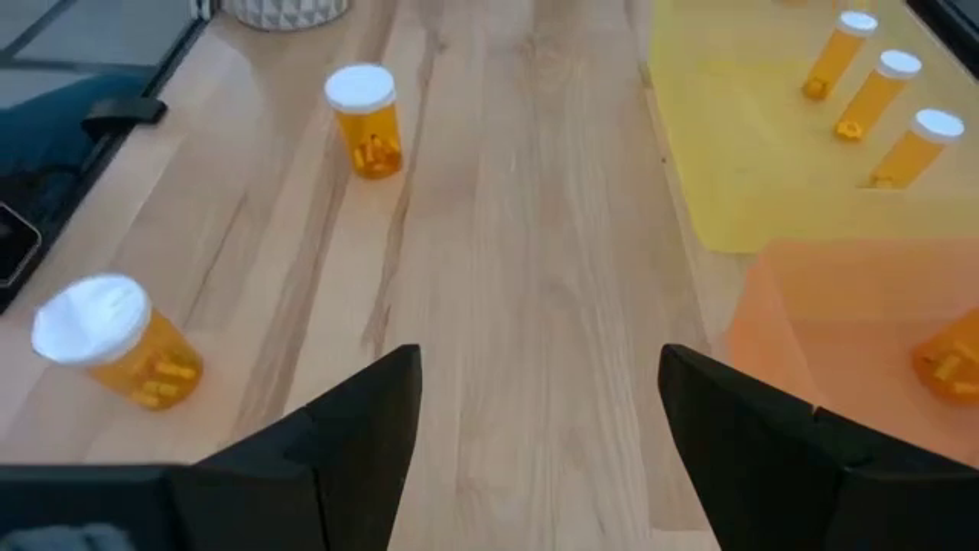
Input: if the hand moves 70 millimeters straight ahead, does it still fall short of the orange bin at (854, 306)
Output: Yes
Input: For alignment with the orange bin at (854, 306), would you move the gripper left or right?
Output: Right
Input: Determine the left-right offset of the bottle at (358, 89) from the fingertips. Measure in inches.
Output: 3.8 inches to the left
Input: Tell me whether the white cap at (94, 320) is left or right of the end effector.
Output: Left
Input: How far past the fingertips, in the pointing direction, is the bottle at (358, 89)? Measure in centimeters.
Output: About 24.3 centimeters
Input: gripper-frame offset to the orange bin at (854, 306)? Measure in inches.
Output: 7.9 inches to the right, 2.4 inches down and 6.6 inches forward
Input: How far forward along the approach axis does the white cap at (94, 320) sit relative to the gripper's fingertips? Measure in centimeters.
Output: About 10.1 centimeters
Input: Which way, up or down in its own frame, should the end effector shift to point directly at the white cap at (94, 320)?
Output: Down
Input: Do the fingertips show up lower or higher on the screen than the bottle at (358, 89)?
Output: Lower
